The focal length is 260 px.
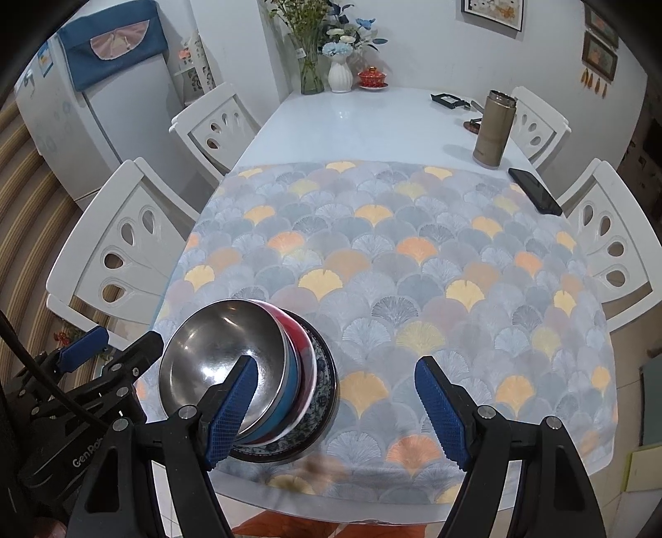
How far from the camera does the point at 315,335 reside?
278 millimetres

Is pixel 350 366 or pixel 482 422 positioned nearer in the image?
pixel 482 422

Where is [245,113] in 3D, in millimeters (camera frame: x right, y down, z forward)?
(-303, -623, 680)

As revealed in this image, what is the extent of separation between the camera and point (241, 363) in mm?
106

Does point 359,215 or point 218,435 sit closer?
point 218,435

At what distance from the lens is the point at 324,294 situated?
32.4 cm

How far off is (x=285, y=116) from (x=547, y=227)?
776 millimetres

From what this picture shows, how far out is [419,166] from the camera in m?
0.439

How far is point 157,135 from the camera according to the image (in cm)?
74.0

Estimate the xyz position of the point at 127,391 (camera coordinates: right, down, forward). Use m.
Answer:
(-0.096, 0.045, 0.083)

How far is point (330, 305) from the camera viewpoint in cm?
31.6

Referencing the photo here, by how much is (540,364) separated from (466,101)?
0.925 meters

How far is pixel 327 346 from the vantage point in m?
0.291

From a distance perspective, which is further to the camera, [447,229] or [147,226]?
[147,226]

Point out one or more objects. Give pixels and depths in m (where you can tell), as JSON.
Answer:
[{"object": "blue-and-white plate", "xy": [327, 373], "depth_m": 0.252}, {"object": "steel bowl", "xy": [215, 352], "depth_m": 0.192}, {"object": "fridge", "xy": [120, 112]}, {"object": "black phone", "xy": [534, 190], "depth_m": 0.389}, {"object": "blue bowl", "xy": [290, 393], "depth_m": 0.166}, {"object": "tan thermos", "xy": [492, 133], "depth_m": 0.382}]

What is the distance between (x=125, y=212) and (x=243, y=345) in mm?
439

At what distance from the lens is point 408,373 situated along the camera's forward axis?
10.46 inches

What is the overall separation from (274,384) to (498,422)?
0.135 metres
